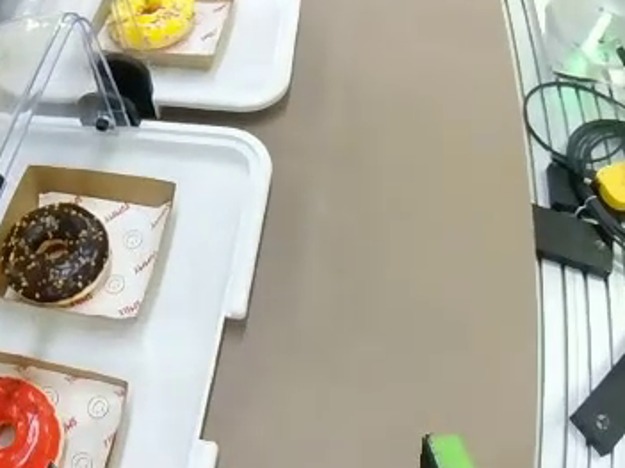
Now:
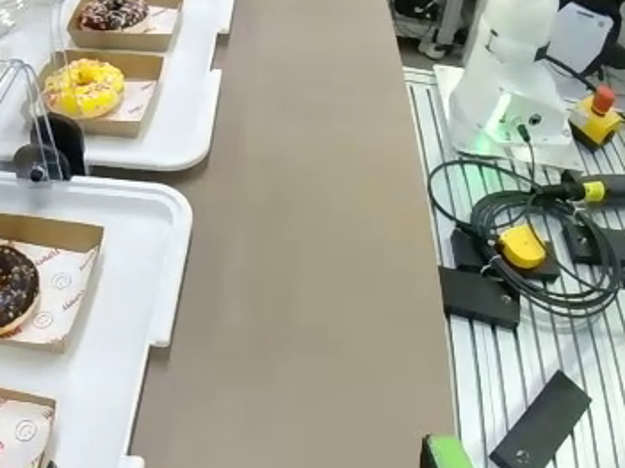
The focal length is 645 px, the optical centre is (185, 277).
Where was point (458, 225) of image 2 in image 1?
[554, 157]
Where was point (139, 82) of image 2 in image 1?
[212, 4]
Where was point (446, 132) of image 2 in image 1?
[541, 48]
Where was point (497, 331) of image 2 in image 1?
[588, 279]
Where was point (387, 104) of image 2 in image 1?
[481, 28]
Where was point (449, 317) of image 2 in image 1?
[541, 262]
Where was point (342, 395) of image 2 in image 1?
[425, 371]
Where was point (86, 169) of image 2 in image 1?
[156, 111]
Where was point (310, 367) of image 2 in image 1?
[393, 338]
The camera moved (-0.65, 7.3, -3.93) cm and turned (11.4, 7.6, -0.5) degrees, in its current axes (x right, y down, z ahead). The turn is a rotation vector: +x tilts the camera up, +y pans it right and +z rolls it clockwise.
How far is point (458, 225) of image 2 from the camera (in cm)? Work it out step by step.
In image 1: (554, 157)
Lens distortion: too large to triangulate
Depth ≈ 80.9 cm
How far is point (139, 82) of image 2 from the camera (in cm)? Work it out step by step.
In image 1: (212, 4)
Lens distortion: too large to triangulate
Depth ≈ 76.1 cm
